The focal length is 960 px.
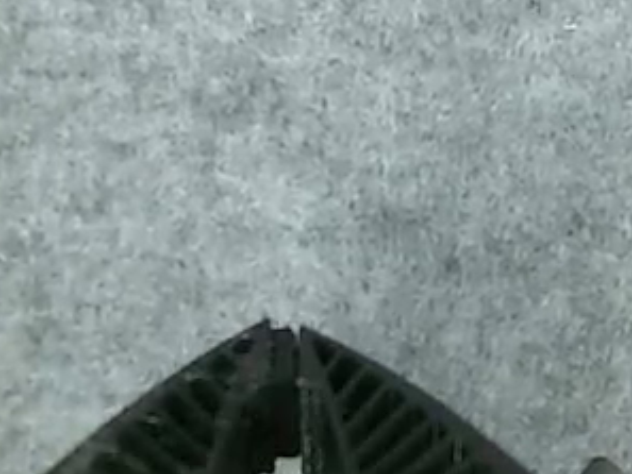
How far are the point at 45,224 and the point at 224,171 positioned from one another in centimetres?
2.9

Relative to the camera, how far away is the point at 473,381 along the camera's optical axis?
16.2cm

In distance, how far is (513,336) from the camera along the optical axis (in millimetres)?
163

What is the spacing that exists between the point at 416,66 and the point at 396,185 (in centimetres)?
2.1

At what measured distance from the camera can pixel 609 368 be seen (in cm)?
16.6

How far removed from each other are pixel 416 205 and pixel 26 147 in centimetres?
6.4

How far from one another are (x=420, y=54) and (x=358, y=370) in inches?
2.56

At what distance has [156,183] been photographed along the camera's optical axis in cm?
15.8

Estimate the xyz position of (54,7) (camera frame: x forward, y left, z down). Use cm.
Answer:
(15.8, 4.2, -3.7)

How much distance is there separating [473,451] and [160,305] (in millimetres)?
68

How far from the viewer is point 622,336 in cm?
16.6

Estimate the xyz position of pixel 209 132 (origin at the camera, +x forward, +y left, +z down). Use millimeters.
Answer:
(159, 17, -17)

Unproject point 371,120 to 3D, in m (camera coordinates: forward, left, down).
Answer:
(0.162, -0.009, -0.020)

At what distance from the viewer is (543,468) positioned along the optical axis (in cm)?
16.3

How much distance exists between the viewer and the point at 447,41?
0.541 feet

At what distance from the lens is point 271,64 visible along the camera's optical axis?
161mm

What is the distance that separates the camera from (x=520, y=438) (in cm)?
16.3

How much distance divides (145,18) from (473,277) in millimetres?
69
